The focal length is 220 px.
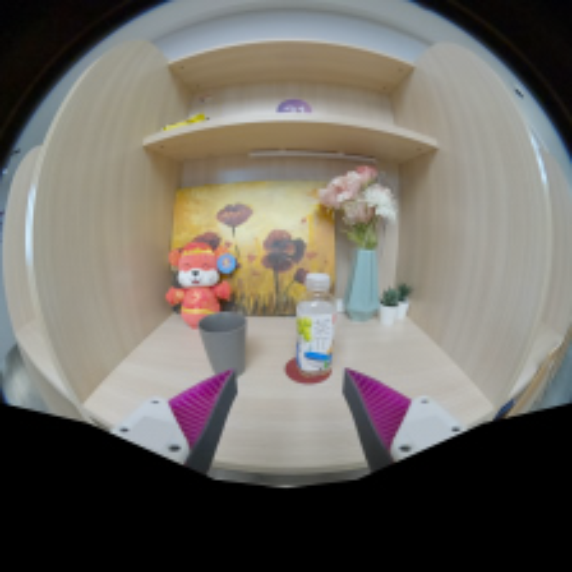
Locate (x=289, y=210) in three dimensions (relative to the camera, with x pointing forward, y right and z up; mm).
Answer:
(622, 9, 215)

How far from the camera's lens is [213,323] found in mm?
406

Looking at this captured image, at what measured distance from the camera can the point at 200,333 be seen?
0.34m

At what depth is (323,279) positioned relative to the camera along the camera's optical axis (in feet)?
1.12

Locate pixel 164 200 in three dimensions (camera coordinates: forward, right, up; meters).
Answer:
(0.564, -0.366, 0.255)

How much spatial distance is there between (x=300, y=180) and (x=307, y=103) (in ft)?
0.98

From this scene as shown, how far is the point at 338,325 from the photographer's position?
0.59 m

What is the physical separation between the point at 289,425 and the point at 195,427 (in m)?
0.24

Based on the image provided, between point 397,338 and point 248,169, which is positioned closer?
point 397,338

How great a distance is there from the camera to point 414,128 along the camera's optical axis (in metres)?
0.45

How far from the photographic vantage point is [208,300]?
21.93 inches

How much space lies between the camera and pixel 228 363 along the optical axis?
1.180 feet

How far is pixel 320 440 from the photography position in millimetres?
243

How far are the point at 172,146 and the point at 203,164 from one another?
18.4cm

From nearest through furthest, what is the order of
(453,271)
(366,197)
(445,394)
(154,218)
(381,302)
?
(445,394) < (453,271) < (366,197) < (154,218) < (381,302)

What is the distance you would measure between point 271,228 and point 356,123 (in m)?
0.37

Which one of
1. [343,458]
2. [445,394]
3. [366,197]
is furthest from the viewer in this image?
[366,197]

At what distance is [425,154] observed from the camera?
0.44 meters

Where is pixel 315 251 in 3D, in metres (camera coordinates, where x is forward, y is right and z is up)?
(0.627, 0.081, 0.096)

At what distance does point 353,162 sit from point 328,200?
0.24 meters

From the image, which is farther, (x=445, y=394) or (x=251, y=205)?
(x=251, y=205)

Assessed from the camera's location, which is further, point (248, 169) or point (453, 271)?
point (248, 169)

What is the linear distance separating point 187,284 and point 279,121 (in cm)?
45.0
